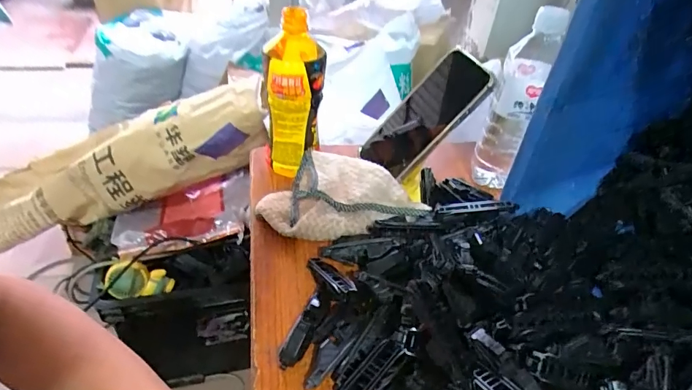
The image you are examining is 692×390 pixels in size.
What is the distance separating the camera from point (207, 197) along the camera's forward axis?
0.956 metres

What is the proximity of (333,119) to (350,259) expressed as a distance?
36.81 inches

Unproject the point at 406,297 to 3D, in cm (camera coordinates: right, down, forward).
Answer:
(4.6, 7.8, 32.1)

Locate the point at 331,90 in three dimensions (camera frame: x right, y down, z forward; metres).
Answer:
(-0.041, -0.294, 1.188)

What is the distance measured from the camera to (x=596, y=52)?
388 millimetres

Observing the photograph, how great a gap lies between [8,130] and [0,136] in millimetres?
53

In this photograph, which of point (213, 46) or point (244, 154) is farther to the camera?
point (213, 46)

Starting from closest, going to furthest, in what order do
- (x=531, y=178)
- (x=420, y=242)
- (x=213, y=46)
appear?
(x=420, y=242), (x=531, y=178), (x=213, y=46)

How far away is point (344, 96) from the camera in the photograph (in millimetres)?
1195

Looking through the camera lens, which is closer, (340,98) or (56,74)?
(340,98)

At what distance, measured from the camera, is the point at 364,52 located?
1.046 metres

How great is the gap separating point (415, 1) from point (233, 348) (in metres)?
1.128

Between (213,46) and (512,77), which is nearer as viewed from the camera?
(512,77)

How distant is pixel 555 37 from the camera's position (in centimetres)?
45.9

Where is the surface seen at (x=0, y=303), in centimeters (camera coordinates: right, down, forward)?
(-24.1, 7.6, 29.0)

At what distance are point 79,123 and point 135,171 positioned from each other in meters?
1.150

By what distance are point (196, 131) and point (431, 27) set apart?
88.1 cm

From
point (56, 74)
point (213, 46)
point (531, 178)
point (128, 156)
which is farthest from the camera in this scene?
point (56, 74)

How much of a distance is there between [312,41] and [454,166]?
0.885ft

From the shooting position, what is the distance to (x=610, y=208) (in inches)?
18.92

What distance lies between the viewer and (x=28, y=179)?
94.7 centimetres

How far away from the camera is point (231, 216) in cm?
78.8

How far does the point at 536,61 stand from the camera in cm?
49.5
